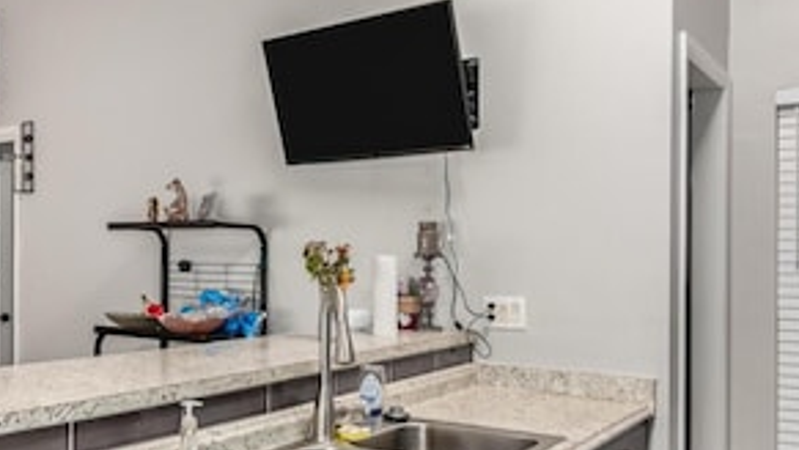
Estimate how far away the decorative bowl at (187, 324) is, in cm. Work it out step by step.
Endpoints: (155, 320), (227, 319)
True span ~ 27.5 cm
Apparent span = sqrt((227 - 155)**2 + (320 - 319)**2) = 72 px
Focal length ~ 860 px
Distance = focal length * true span / apparent span = 860 * 27.5 / 72 = 328.5 cm
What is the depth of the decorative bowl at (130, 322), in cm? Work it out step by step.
Endpoints: (107, 320), (161, 324)
True span ~ 22.5 cm
Apparent span = sqrt((161 - 107)**2 + (324 - 320)**2) = 54 px
Distance = focal length * true span / apparent span = 860 * 22.5 / 54 = 358.3 cm
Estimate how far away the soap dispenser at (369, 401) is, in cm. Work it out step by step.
Endpoints: (373, 364), (375, 430)
True span ~ 17.2 cm
Apparent span = sqrt((375 - 373)**2 + (430 - 364)**2) = 66 px
Distance = focal length * true span / apparent span = 860 * 17.2 / 66 = 224.1 cm
